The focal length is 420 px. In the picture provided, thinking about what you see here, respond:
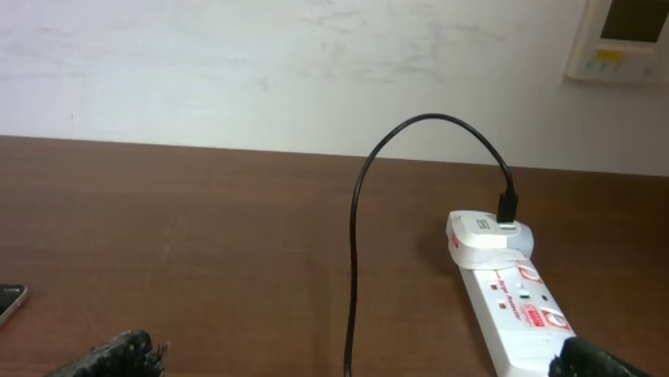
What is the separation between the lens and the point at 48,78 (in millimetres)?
582

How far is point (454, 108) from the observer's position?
1.965 ft

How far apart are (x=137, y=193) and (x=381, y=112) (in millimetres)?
332

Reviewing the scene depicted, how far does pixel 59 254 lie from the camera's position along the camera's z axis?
1.286 feet

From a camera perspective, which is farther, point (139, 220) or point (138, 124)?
point (138, 124)

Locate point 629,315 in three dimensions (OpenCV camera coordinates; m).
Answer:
(0.263, 0.113, 0.355)

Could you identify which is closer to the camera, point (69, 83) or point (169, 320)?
point (169, 320)

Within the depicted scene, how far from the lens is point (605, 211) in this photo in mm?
524

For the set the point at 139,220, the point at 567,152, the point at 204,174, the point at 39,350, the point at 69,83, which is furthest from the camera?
the point at 567,152

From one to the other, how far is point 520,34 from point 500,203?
299 mm

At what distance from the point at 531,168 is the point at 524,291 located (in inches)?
13.93

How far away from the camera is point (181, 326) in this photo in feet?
1.057

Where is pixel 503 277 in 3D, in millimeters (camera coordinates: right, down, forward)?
(144, 76, 350)

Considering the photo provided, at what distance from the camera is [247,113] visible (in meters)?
0.604

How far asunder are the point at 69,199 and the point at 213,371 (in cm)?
30.3

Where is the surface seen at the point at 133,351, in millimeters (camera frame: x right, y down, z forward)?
(-41, 33, 87)

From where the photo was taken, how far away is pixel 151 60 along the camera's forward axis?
0.571 metres

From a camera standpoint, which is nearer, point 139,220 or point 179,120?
point 139,220

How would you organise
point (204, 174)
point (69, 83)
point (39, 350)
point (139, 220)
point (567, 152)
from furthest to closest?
point (567, 152), point (69, 83), point (204, 174), point (139, 220), point (39, 350)

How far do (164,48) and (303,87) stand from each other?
18.5cm

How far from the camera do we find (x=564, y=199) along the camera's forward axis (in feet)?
1.797

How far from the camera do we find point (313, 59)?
0.569m
